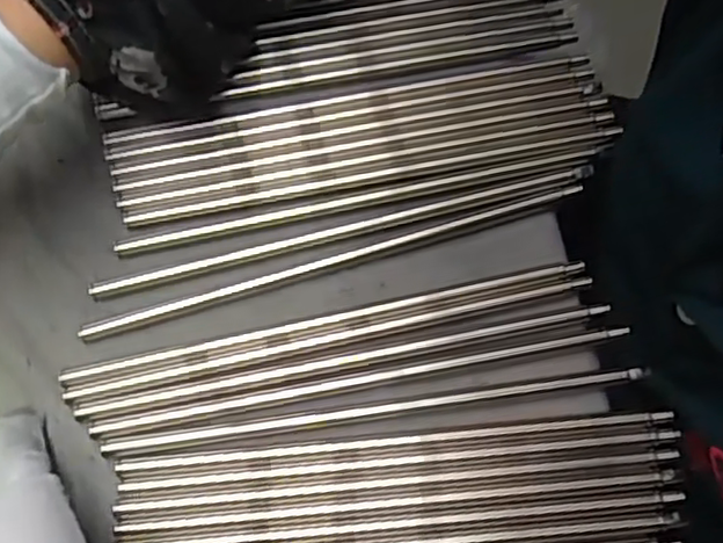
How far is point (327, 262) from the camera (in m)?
0.326
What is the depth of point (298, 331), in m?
0.316
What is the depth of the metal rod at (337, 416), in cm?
31.0
